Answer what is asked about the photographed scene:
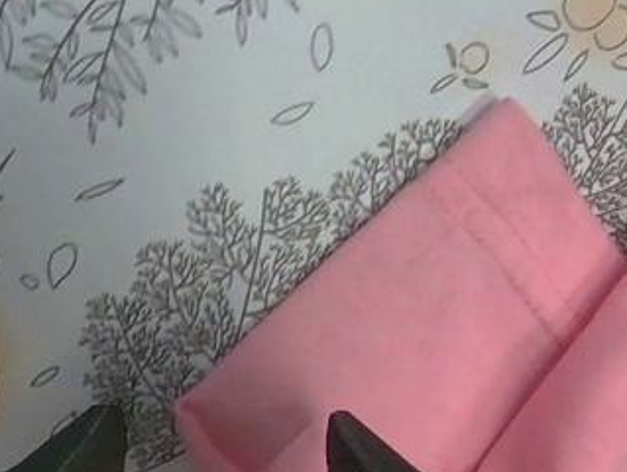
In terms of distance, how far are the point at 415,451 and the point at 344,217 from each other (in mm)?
55

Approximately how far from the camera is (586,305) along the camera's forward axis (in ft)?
0.55

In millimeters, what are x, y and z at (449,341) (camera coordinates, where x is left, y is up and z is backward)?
(-28, -22, -162)

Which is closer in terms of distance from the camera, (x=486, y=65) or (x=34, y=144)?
(x=34, y=144)

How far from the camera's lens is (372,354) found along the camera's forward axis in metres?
0.16

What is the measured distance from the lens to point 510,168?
15.3cm

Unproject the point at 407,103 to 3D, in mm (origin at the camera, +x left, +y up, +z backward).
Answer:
(-17, 24, -148)

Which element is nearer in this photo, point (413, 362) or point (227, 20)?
point (227, 20)

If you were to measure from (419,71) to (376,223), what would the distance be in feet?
0.09

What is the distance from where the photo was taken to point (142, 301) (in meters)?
0.14

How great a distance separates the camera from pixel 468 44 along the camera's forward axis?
0.488 feet

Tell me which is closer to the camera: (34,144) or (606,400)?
(34,144)

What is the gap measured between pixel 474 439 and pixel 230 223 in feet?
0.24

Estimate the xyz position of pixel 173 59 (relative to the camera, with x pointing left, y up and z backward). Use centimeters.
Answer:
(2.4, 2.9, -13.2)

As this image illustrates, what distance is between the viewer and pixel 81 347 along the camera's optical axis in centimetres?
13.9

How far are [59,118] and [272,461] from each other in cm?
7.9

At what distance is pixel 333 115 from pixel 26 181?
2.18 inches

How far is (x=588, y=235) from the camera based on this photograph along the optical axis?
16.5 centimetres

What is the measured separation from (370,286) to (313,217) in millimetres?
18

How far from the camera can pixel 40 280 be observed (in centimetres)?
13.4

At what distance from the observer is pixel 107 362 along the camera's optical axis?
0.14 metres
